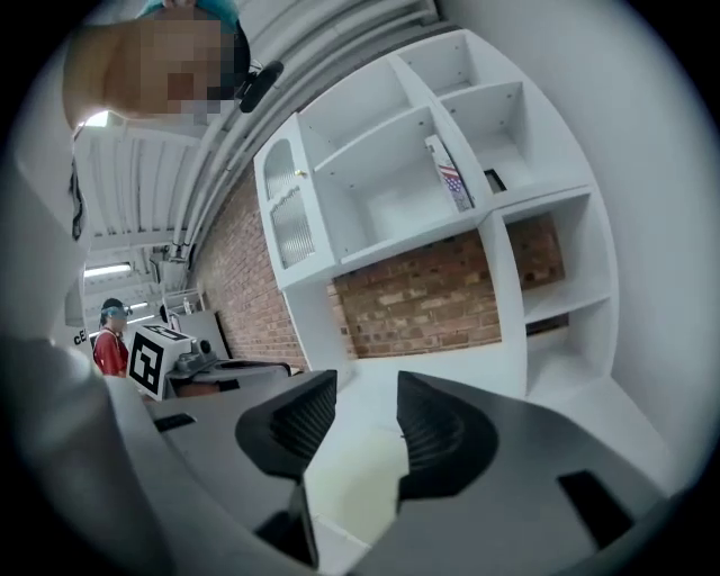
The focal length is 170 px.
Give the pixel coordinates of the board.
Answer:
(353, 491)

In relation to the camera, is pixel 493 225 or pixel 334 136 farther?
pixel 334 136

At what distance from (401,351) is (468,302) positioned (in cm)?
37.9

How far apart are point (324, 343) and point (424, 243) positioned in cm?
57.6

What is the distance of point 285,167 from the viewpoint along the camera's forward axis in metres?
0.527

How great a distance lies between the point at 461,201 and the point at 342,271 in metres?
0.497

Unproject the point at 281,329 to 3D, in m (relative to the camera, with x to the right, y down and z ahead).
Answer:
(-0.618, 0.309, 1.215)

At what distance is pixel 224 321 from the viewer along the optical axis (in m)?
1.876

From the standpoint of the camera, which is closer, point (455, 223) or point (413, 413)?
point (413, 413)

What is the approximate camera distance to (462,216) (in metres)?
0.323

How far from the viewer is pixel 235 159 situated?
104.3 centimetres

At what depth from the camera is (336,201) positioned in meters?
0.562

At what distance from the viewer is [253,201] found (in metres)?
1.171

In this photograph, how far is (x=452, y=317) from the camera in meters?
0.648

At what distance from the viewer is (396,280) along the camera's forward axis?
28.95 inches

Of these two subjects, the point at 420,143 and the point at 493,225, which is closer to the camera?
the point at 493,225

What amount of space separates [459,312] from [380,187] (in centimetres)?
59.0

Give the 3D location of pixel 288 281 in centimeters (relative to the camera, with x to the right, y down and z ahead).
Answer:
(-26.6, -2.3, 58.3)
